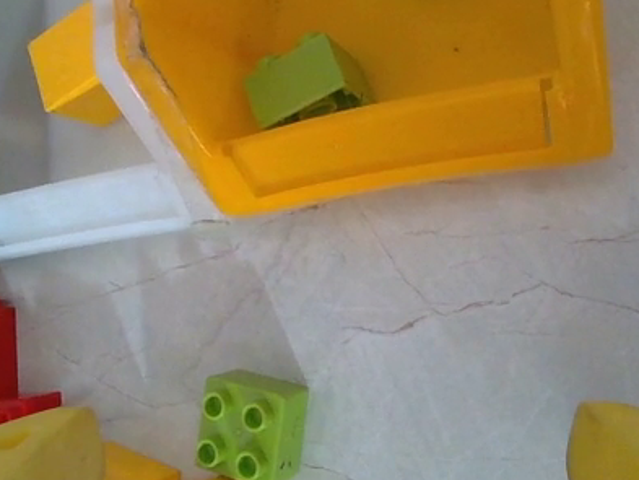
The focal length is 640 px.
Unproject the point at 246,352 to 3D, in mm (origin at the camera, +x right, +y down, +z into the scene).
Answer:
(-27, 42, 244)

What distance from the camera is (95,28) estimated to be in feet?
0.585

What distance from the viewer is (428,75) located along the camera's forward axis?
8.38 inches

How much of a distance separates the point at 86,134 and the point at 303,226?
114 mm

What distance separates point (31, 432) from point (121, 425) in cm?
19.7

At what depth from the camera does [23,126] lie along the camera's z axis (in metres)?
0.279

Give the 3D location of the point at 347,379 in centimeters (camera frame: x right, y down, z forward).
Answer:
(1.0, 4.8, 22.6)

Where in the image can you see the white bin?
(70, 212)

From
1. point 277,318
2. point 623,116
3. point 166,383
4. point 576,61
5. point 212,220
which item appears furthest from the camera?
point 166,383

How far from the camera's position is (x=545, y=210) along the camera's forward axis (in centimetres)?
20.0

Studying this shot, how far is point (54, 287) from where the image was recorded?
0.287 meters

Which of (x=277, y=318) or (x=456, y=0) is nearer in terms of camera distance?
(x=456, y=0)

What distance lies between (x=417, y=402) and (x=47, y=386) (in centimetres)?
16.8

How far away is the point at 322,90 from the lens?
194 millimetres

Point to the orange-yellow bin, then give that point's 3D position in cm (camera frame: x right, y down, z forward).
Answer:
(379, 155), at (1.7, -2.4, 18.1)

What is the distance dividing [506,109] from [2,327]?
0.238 meters

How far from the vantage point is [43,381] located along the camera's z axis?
0.287 meters

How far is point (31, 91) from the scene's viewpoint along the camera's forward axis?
0.933 feet

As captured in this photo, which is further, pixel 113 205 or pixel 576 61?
pixel 113 205
